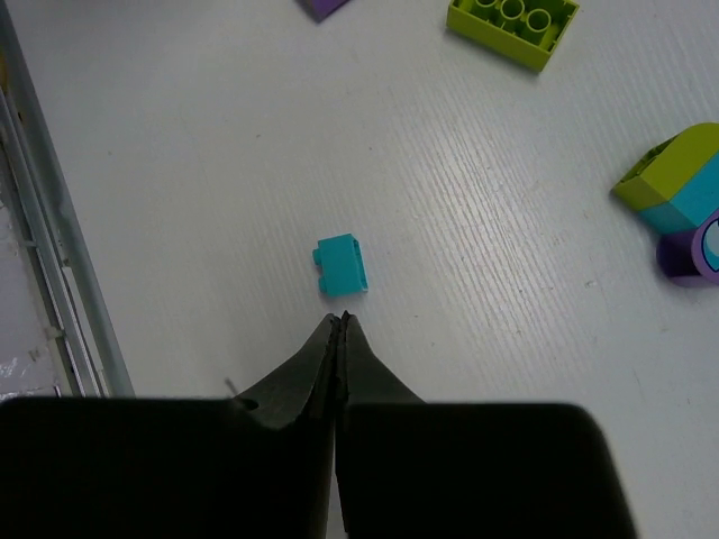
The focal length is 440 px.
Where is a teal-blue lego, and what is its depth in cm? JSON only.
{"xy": [338, 255], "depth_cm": 23.7}
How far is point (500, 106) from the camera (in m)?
0.261
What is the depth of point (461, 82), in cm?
26.5
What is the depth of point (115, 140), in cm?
28.9
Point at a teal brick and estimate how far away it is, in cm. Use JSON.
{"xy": [663, 218], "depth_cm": 23.3}
